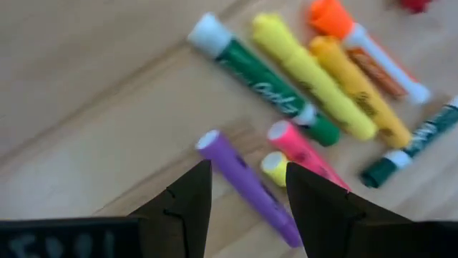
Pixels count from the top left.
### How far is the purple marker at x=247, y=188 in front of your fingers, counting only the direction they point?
About 3.7 centimeters, forward only.

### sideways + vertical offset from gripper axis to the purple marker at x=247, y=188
You'd move 0.1 centimeters right and 3.4 centimeters down.

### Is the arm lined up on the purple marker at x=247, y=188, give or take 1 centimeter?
no

